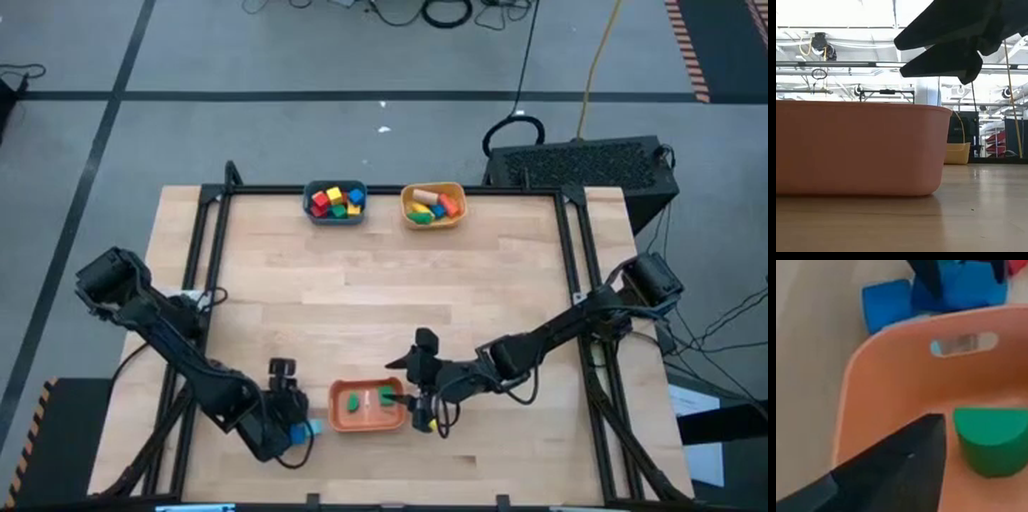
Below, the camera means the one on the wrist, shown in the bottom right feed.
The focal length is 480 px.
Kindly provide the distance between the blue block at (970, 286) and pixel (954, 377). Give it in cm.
7.6

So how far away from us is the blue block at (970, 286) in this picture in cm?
30.0

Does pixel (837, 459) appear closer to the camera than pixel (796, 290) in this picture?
yes

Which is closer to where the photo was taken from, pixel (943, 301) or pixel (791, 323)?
pixel (943, 301)

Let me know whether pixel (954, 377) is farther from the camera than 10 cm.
yes

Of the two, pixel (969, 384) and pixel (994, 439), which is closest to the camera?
pixel (994, 439)

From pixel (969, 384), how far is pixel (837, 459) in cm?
8.6

